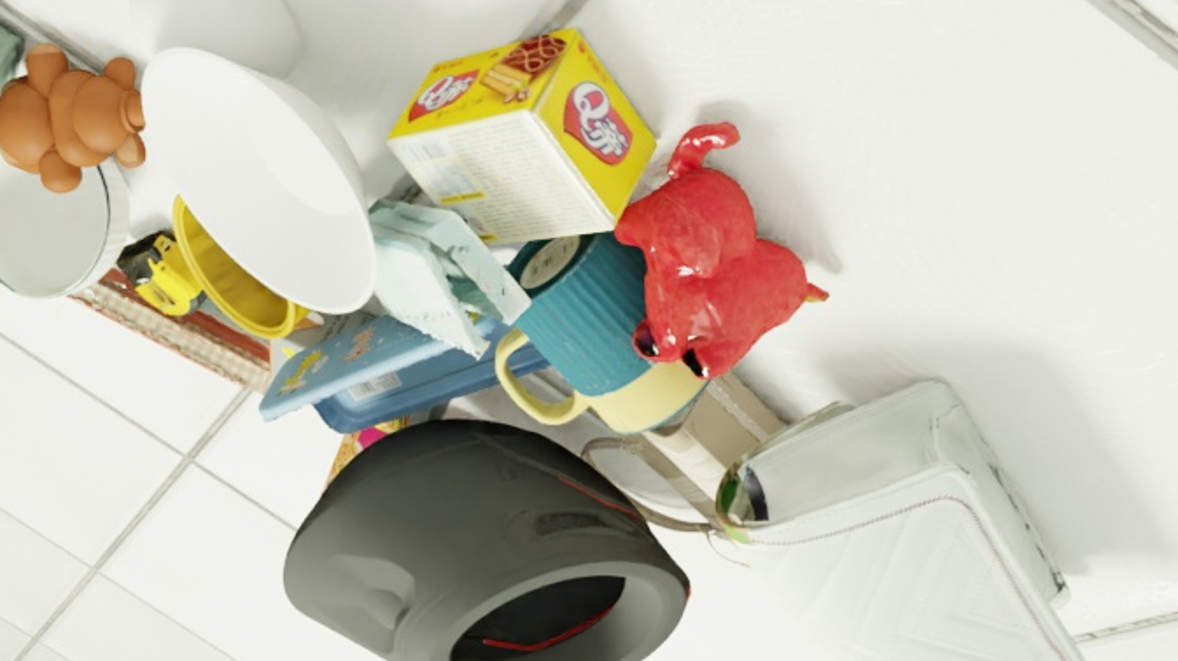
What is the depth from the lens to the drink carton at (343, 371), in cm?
111.5
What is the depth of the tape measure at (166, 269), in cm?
116.1
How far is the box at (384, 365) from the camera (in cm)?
100.8
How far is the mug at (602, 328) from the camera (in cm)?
89.6
